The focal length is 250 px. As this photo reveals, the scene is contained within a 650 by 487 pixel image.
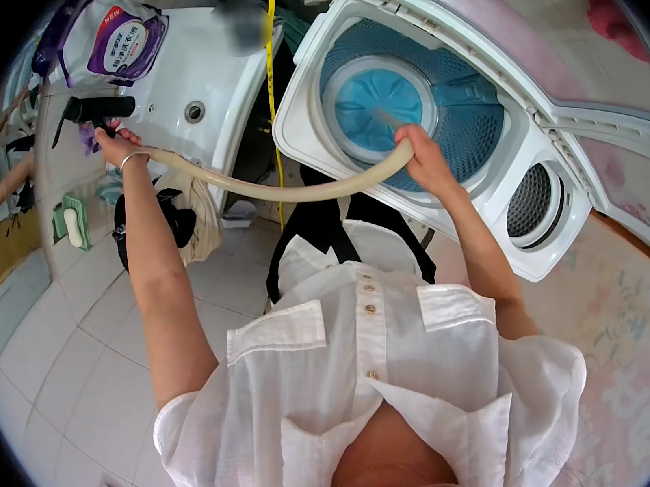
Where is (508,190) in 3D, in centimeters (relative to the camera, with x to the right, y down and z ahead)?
(37.9, -11.7, 40.9)

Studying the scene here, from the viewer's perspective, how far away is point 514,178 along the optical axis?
0.393 meters

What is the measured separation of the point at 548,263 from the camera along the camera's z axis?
19.46 inches

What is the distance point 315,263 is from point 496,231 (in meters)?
0.417

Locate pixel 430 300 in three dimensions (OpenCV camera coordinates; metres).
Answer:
(0.098, 0.053, 0.214)

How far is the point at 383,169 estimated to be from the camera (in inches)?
14.25

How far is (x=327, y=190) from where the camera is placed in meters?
0.379

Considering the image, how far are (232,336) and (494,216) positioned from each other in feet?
1.779

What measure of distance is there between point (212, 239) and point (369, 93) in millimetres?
721

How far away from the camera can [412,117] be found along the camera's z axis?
2.658 ft

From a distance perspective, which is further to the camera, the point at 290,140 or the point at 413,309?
the point at 290,140

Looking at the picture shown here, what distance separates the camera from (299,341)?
21.3cm

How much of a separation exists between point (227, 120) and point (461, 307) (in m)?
0.492

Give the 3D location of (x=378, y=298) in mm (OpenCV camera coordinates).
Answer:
(53, 54, 237)

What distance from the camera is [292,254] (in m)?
0.449

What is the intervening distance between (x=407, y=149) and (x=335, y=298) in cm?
26.3

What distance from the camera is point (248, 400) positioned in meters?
0.175

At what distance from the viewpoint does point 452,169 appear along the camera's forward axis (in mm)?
608

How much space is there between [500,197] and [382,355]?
43.8cm
